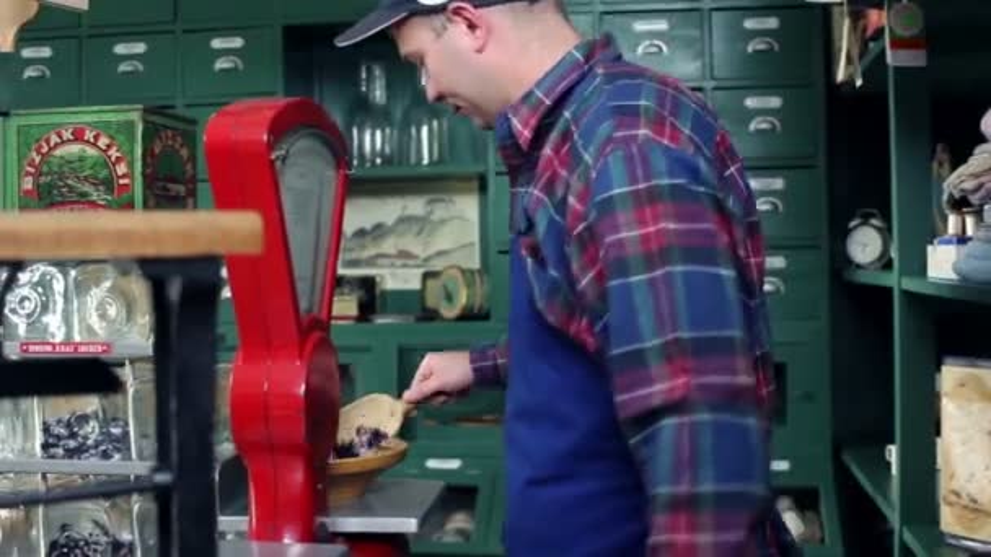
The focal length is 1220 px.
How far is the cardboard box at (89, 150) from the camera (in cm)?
212.7
